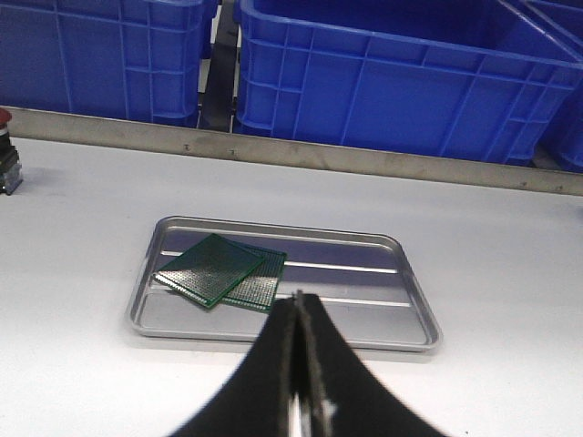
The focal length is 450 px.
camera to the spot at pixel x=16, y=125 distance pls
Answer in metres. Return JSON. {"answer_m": 0.532}
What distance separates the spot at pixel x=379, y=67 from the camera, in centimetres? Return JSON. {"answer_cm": 52.3}
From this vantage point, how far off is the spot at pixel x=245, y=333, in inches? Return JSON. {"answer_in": 12.9}
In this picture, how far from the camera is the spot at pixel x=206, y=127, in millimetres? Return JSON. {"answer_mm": 559}
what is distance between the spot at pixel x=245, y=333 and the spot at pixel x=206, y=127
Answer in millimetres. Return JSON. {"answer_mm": 309}
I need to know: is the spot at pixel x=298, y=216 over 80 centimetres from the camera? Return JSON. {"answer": false}
